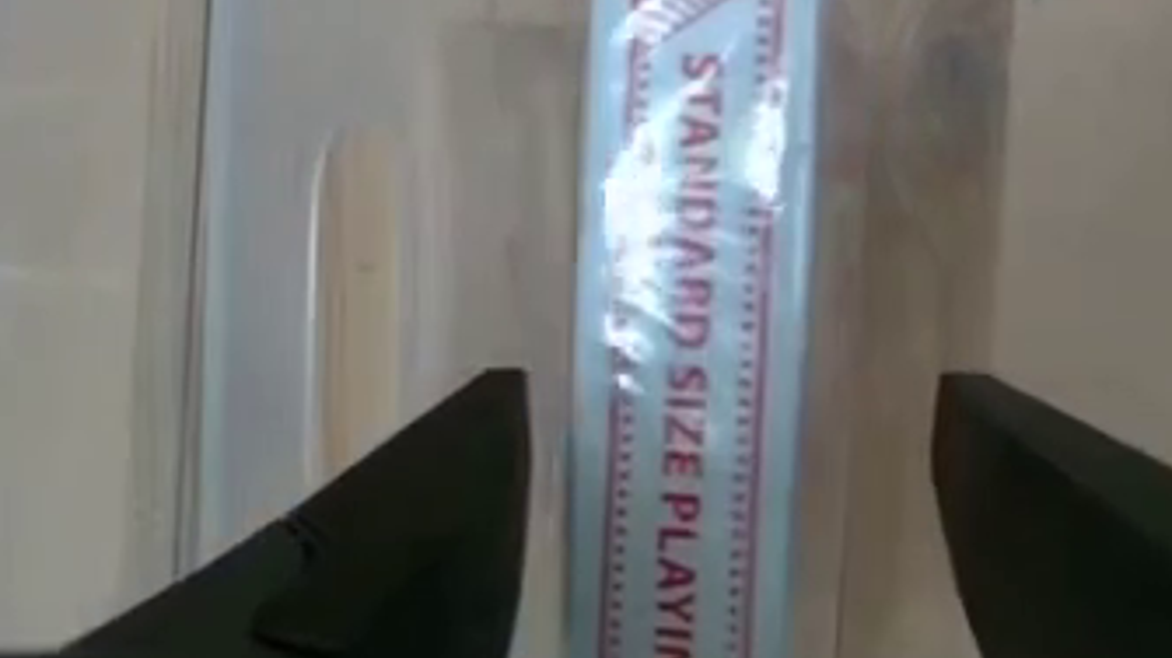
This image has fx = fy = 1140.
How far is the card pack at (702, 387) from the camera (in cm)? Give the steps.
Actual span ≈ 1.8 cm
Edge pixels: (576, 382), (799, 391)
Apparent span = √((799 - 576)² + (391 - 382)²) = 223 px
Distance = focal length · actual span / apparent span = 1140 · 1.8 / 223 = 9.2 cm
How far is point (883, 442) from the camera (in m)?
0.161
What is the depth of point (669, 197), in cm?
9.2
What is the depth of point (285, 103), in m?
0.178
